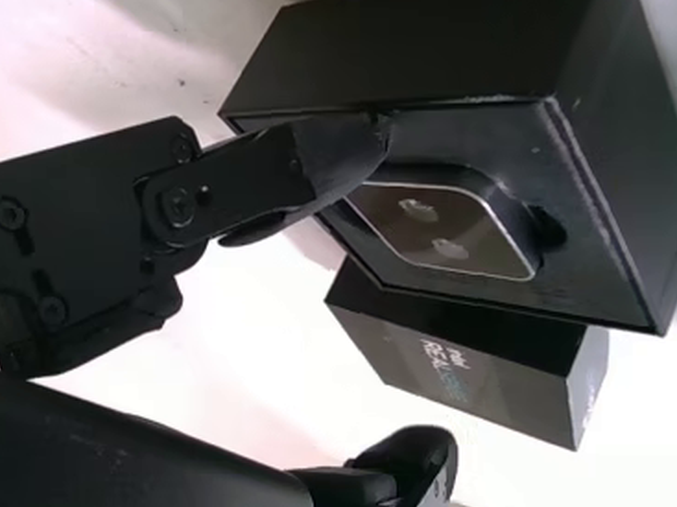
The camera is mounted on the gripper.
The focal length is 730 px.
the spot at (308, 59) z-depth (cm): 17.5
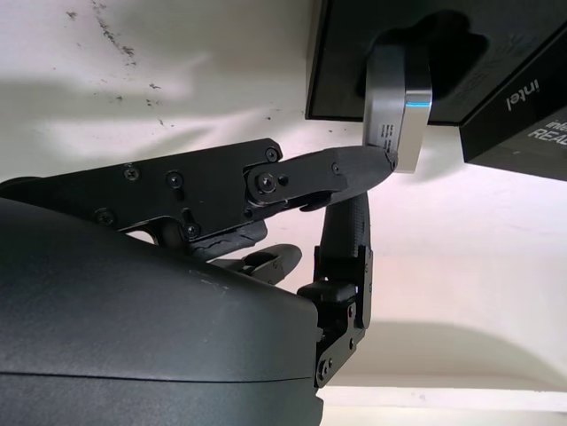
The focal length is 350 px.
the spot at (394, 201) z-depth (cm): 42.0
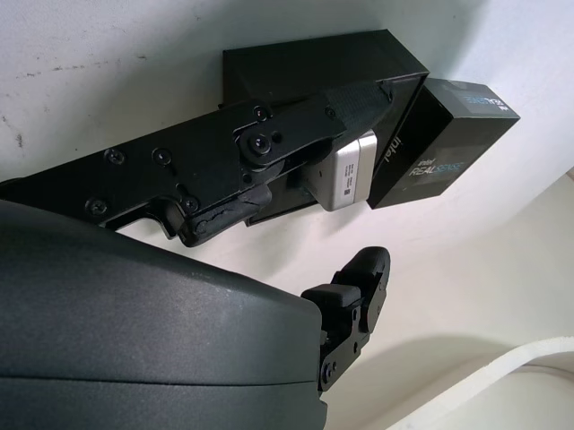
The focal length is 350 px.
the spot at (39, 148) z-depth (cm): 15.0
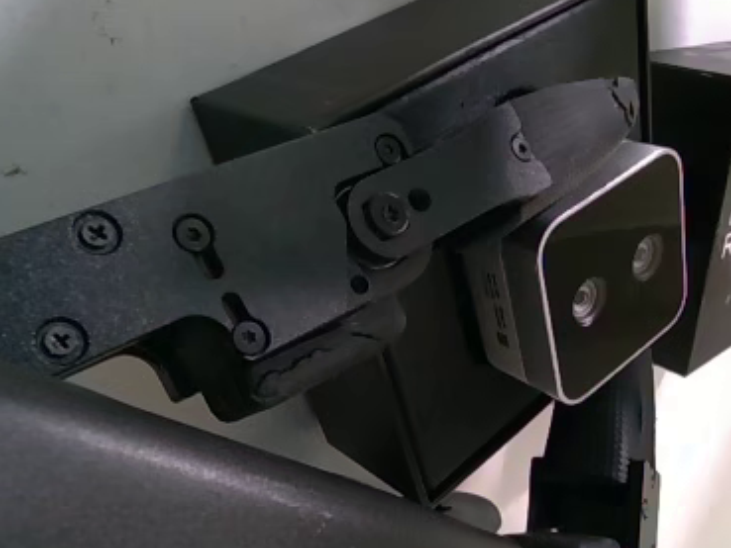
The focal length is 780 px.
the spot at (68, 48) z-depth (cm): 13.7
